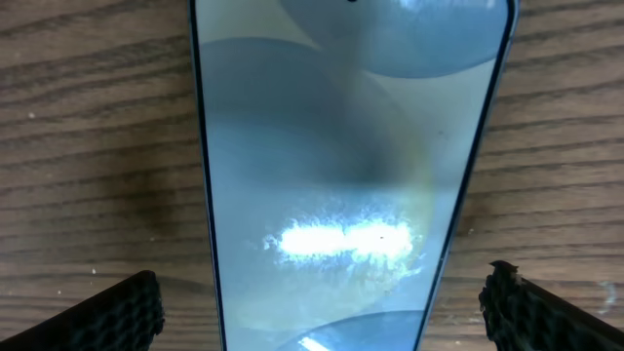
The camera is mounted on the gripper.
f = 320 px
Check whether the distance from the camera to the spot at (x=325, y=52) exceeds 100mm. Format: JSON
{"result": false}

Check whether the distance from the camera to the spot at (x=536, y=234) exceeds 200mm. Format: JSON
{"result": false}

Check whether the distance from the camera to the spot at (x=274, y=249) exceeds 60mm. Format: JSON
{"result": true}

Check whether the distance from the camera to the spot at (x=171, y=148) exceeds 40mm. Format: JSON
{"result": true}

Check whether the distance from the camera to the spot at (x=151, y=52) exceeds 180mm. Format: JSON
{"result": false}

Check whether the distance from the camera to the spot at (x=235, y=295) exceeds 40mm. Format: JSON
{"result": true}

